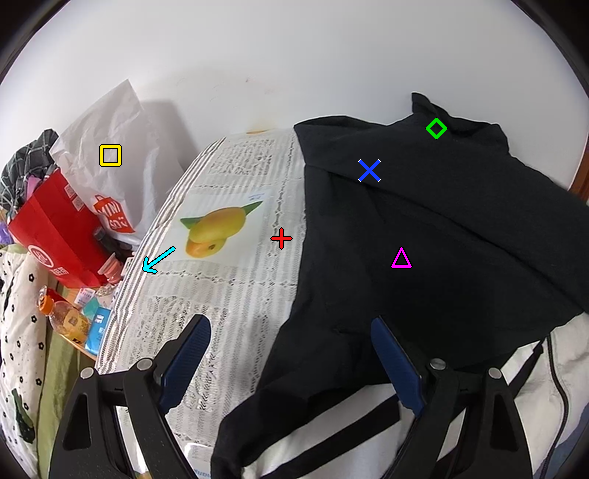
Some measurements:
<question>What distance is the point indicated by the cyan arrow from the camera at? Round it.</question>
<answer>Approx. 18 centimeters</answer>
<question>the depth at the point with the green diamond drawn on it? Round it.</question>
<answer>Approx. 24 centimeters</answer>
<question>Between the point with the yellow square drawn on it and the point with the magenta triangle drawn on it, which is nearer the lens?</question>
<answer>The point with the magenta triangle drawn on it</answer>
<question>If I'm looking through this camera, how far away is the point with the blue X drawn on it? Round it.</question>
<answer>Approx. 18 centimeters</answer>
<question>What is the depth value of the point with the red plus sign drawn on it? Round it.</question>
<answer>Approx. 19 centimeters</answer>
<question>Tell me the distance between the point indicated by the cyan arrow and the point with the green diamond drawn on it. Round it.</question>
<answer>Approx. 40 centimeters</answer>
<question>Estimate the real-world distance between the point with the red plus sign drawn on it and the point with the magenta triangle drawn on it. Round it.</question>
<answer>Approx. 10 centimeters</answer>
